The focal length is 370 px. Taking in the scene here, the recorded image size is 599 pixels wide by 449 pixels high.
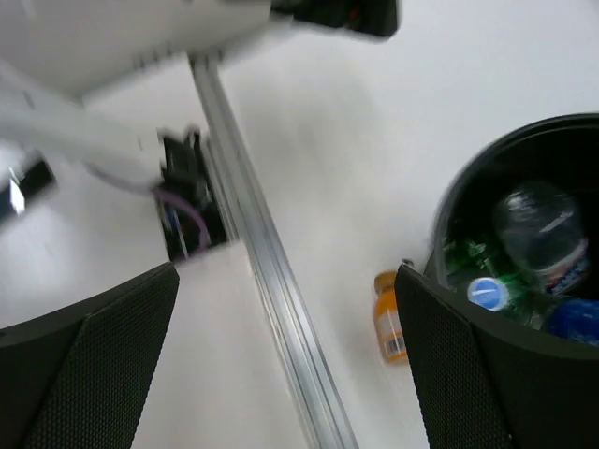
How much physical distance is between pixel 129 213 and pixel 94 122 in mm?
258

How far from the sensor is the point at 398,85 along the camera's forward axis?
2.001 feet

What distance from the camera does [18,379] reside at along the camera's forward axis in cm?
6.8

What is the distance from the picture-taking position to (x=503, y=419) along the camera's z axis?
70mm

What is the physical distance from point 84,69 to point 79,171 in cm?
20.1

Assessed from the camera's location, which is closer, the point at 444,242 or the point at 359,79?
the point at 444,242

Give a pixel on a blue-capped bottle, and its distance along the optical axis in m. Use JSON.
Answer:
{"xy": [488, 293], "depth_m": 0.313}

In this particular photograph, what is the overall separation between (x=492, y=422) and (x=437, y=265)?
20.7 centimetres

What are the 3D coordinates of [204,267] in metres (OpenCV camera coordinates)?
(-0.151, 0.059, 0.582)

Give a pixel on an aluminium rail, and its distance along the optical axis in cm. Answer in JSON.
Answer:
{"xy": [271, 299], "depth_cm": 55.4}

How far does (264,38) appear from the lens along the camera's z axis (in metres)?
0.696

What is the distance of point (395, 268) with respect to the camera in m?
0.533

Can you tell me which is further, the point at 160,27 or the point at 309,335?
the point at 160,27

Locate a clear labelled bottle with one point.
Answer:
(538, 224)

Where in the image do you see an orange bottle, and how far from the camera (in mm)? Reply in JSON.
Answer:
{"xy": [388, 323], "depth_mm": 464}

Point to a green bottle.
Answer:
[461,257]

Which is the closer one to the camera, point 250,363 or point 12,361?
point 12,361

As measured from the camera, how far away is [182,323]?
565 mm

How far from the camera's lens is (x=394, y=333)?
0.453 meters

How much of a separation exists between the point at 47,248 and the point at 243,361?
0.418 meters

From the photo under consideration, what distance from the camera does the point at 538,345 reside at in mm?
71

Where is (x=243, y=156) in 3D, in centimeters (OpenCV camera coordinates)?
(-9.7, -12.7, 63.4)
